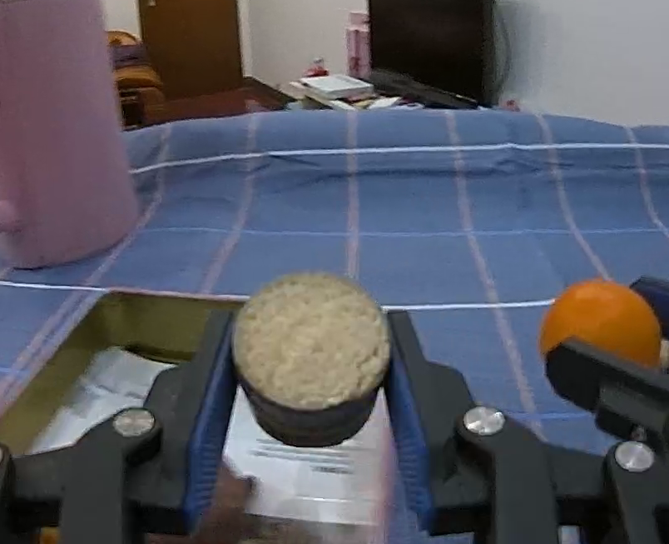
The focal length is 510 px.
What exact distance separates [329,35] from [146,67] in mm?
1346

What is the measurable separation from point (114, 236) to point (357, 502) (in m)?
0.292

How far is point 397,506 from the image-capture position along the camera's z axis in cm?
19.0

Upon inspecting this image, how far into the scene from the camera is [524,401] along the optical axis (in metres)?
0.233

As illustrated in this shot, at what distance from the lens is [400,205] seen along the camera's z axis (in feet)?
1.336

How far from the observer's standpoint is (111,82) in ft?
1.174

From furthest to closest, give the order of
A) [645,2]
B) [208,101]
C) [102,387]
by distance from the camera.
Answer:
[208,101] → [645,2] → [102,387]

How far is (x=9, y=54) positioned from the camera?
0.874ft

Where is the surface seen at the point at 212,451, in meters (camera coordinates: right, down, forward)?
(-0.021, 0.033, 0.087)

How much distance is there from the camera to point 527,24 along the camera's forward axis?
1.455 metres

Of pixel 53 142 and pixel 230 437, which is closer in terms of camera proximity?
pixel 230 437

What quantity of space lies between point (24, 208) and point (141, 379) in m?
0.176

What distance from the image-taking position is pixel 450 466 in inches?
3.06

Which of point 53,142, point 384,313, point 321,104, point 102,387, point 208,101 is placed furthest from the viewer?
point 208,101

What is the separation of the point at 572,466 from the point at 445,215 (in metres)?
0.334

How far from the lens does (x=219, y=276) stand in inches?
13.18

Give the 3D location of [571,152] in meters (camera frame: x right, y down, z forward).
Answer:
(0.212, -0.100, 0.409)

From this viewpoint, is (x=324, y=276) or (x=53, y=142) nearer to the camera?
(x=324, y=276)

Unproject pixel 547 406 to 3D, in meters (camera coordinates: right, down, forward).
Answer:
(0.104, 0.068, 0.228)

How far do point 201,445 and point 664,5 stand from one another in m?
1.446

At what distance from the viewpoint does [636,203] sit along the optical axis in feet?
1.288

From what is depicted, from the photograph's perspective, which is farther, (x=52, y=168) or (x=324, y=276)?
(x=52, y=168)

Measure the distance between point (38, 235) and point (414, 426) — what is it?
1.138ft
